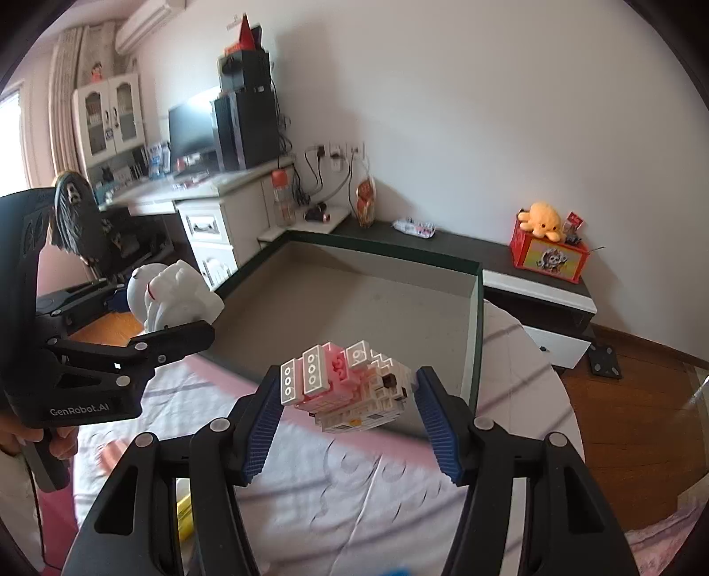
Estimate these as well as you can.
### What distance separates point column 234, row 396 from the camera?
Approximately 0.242 m.

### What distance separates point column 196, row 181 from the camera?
Approximately 0.997 m.

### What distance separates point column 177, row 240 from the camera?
Approximately 2.019 m.

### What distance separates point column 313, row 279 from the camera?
Approximately 0.382 m.

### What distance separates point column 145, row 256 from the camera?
Approximately 1.431 m.

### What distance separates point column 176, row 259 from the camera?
Approximately 1.855 m.

